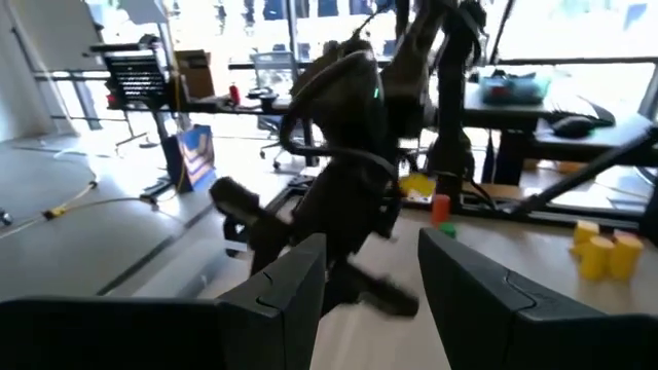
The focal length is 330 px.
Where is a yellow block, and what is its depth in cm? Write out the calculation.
Location: (597, 250)
Opposite edges: (588, 279), (601, 237)
Apparent size = sqrt((601 - 588)^2 + (279 - 237)^2) = 44 px
Actual size: about 7.0 cm
Distance from the camera = focal length * actual size / apparent size = 330 * 7.0 / 44 = 52.5 cm
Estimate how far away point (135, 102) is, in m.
2.369
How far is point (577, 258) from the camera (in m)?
0.561
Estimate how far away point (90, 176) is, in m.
3.185
